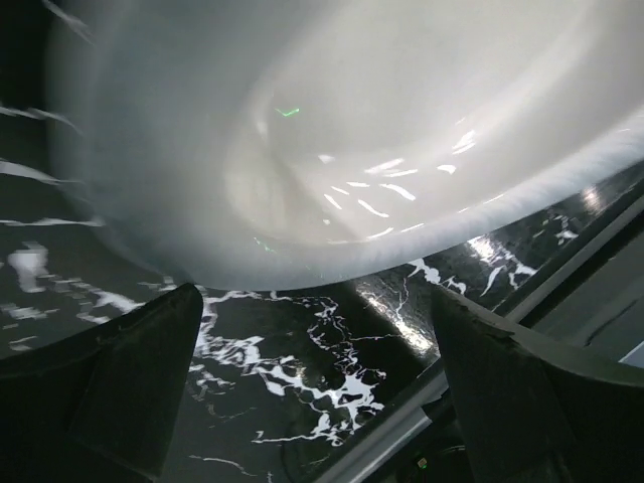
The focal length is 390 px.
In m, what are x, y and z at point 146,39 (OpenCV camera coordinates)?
(-0.064, -0.074, 0.139)

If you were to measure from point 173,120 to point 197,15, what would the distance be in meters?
0.04

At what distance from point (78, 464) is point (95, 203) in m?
0.11

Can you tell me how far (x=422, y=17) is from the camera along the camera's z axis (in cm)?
16.1

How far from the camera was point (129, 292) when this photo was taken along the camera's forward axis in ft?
0.60

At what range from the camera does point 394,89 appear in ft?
0.56

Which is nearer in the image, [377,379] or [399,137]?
[399,137]

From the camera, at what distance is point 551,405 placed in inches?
2.95

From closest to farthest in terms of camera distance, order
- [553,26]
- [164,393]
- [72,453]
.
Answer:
[72,453] → [164,393] → [553,26]

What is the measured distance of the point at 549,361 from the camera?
0.08 meters

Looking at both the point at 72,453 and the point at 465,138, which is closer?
the point at 72,453

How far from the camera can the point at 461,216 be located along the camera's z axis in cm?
17.6

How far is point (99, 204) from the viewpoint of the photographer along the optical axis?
16.0 centimetres

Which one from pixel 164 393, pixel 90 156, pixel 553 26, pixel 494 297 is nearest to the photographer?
pixel 164 393

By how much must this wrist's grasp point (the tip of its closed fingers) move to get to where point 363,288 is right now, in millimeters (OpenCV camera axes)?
(25, 5, 72)

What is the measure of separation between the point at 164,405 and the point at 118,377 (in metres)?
0.03

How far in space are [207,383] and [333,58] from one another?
180 millimetres

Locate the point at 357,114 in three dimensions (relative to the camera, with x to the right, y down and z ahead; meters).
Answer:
(0.015, -0.058, 0.172)

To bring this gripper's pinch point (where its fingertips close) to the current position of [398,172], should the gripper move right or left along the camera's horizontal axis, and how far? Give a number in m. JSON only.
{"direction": "right", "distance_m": 0.037}

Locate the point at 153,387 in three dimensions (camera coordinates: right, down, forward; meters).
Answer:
(-0.046, 0.039, 0.106)

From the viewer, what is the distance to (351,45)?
6.29 inches

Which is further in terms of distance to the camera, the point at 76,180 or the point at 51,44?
the point at 76,180

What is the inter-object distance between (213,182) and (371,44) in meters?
0.09

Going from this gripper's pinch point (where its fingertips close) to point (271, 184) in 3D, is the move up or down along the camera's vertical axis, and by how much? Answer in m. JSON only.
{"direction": "up", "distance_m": 0.045}

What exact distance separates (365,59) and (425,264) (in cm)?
11.6

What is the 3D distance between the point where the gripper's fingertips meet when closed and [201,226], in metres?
0.06

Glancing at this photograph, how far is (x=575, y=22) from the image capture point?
173 mm
